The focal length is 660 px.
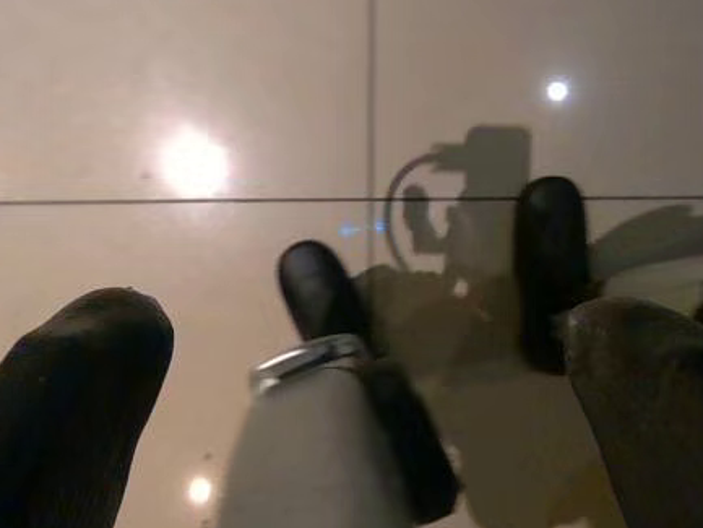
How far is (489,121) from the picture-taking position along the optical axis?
62.2 cm

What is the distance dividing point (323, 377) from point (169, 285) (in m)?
0.379

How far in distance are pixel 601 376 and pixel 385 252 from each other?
549 millimetres

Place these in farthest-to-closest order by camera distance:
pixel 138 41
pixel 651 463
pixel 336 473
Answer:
1. pixel 138 41
2. pixel 336 473
3. pixel 651 463

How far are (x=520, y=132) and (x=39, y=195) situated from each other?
1.496 feet

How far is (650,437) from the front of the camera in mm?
80

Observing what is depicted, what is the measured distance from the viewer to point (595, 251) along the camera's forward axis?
0.644 meters

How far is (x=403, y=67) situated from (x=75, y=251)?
0.354 m

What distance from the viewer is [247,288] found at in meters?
0.643

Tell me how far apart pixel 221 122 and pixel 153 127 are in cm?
6.4

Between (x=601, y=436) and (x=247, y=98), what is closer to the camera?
(x=601, y=436)

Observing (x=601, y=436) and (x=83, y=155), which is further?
(x=83, y=155)

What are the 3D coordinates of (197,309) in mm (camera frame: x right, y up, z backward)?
(-151, -44, -640)

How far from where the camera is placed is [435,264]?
646mm

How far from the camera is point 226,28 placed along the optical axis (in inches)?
23.44

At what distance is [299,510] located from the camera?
0.598 ft

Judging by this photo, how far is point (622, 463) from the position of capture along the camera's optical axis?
0.086m

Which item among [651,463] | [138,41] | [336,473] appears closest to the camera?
[651,463]

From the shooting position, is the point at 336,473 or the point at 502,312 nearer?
the point at 336,473

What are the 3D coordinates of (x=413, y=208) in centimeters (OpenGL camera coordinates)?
(5.8, 5.3, -63.4)

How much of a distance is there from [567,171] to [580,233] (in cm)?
6.0

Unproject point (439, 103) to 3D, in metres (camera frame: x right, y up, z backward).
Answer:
(0.081, 0.149, -0.618)

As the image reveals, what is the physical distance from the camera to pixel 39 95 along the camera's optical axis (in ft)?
1.957
